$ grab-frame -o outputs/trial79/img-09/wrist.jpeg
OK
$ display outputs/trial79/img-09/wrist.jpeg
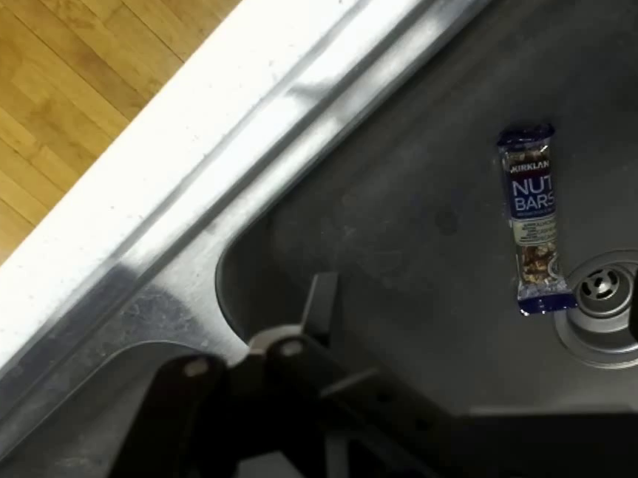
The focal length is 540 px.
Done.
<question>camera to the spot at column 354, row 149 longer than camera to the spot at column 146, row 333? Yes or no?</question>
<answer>yes</answer>
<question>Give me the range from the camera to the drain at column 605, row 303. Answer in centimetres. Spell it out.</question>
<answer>forty-five centimetres</answer>
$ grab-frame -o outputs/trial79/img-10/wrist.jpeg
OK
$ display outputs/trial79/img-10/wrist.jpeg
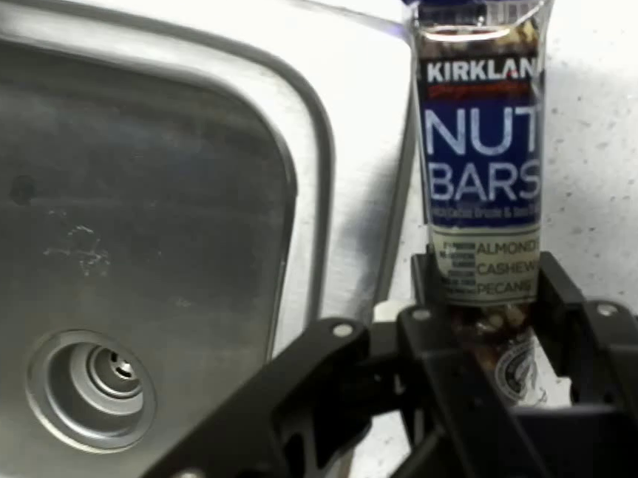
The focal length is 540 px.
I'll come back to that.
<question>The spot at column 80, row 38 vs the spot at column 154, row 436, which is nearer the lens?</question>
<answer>the spot at column 80, row 38</answer>
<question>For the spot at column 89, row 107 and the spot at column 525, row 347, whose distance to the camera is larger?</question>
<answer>the spot at column 89, row 107</answer>
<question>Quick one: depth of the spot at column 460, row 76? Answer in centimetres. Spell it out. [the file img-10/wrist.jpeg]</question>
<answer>thirteen centimetres</answer>
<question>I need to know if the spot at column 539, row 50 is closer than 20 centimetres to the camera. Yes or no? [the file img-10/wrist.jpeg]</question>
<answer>yes</answer>
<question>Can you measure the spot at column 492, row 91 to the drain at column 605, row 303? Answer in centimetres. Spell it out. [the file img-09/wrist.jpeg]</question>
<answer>twenty-two centimetres</answer>
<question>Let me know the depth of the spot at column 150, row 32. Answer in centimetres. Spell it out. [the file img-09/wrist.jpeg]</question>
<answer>one hundred fourteen centimetres</answer>
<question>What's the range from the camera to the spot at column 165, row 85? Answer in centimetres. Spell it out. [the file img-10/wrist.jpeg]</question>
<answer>thirty-seven centimetres</answer>
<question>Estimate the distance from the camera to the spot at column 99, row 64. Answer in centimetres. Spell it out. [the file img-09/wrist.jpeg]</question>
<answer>one hundred eighteen centimetres</answer>
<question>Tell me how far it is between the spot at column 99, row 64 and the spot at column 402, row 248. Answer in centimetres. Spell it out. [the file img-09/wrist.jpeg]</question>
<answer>ninety-eight centimetres</answer>
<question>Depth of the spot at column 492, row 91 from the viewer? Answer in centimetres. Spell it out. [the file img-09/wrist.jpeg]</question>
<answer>thirty-nine centimetres</answer>
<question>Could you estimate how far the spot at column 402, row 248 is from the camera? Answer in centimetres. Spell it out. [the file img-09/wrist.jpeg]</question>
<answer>forty-four centimetres</answer>
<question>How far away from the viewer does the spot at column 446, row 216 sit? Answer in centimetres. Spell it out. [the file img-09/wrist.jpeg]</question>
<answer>forty-three centimetres</answer>
